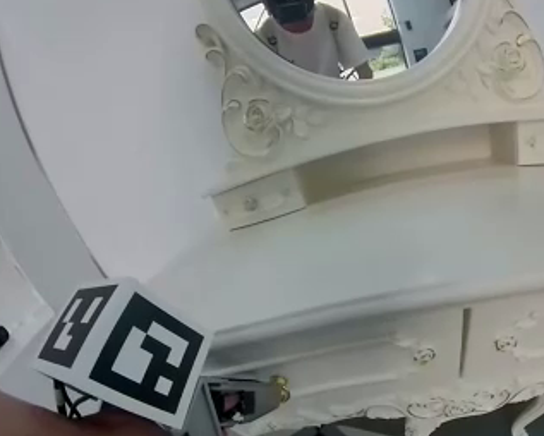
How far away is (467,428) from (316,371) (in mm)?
722

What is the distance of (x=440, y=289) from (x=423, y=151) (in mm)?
396

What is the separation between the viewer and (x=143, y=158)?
0.701 m

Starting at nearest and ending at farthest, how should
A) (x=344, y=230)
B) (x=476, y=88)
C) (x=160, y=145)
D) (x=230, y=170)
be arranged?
(x=344, y=230) < (x=476, y=88) < (x=230, y=170) < (x=160, y=145)

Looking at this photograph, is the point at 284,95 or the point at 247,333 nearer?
the point at 247,333

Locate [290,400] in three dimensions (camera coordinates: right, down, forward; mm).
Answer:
(14, 208, 249)

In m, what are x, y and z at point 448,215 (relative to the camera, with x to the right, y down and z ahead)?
(0.201, -0.014, 0.263)

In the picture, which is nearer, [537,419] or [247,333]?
[247,333]

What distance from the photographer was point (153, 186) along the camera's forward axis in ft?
2.370

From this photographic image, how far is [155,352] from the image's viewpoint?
0.122 metres

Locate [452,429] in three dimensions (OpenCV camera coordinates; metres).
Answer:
(0.529, 0.608, 0.472)

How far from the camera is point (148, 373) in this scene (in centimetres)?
11.3

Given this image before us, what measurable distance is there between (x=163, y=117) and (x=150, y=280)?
0.390 m

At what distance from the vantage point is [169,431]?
0.362ft

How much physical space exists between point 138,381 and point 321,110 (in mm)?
521

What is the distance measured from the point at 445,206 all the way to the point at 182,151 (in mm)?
582

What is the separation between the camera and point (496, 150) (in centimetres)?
39.3

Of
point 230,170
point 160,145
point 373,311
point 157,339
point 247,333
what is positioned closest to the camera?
point 157,339

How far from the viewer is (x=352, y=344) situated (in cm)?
21.0

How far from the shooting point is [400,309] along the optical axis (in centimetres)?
17.1

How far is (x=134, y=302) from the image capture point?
128mm

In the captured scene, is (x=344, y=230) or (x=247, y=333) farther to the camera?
(x=344, y=230)

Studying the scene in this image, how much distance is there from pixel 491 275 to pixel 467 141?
40.3 cm
